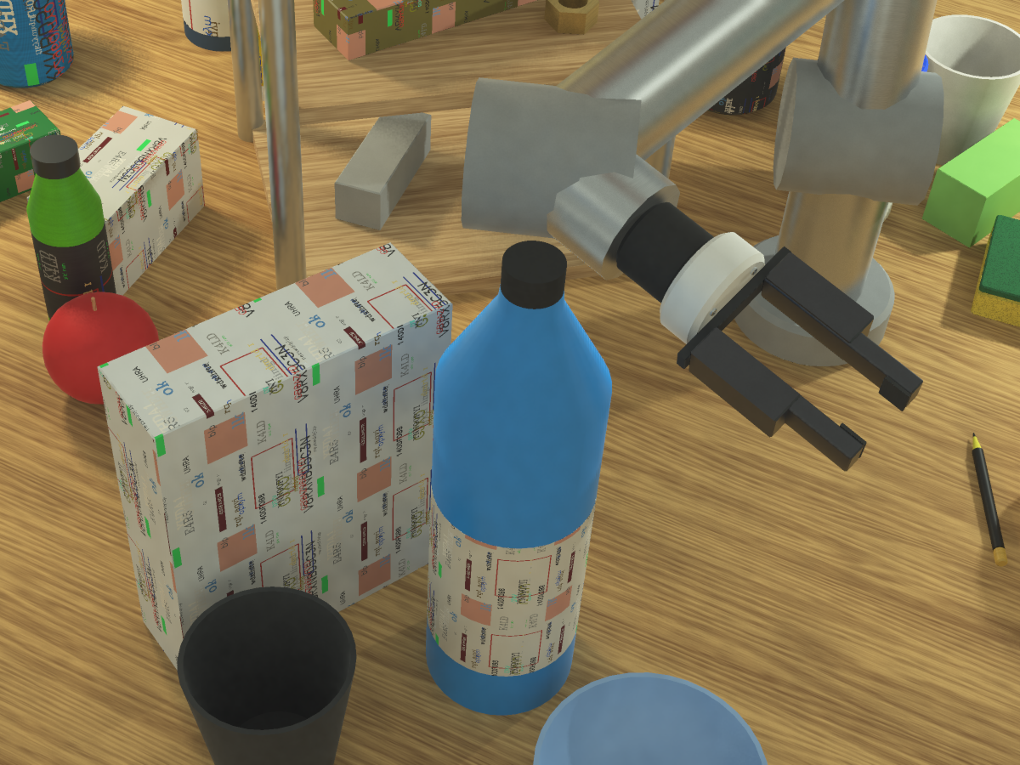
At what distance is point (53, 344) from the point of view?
1.037 meters

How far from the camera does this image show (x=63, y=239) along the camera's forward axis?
1045 mm

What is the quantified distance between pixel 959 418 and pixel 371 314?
48.0cm

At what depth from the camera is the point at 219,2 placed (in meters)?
1.340

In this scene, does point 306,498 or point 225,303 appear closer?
point 306,498

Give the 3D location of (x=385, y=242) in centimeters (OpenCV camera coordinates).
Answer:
(-9.3, -10.5, 119.2)

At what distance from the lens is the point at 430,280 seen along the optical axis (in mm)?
1166

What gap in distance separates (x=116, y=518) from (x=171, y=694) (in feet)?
0.458

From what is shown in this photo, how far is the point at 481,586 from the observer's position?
84.2 centimetres

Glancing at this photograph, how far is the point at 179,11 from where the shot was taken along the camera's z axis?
141.4cm

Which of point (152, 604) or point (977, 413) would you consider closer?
point (152, 604)

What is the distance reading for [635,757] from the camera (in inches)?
35.67

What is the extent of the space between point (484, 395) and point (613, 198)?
0.589 feet

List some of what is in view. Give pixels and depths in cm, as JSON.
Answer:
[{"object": "box", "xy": [281, 443], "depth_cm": 83.2}, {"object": "bottle", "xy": [66, 225], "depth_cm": 103.9}]

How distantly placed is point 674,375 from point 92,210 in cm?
41.4

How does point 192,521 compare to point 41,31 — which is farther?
point 41,31

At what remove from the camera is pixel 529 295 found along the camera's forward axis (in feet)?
2.391

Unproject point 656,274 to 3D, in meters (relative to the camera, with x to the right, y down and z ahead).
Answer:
(0.081, -0.060, 0.883)
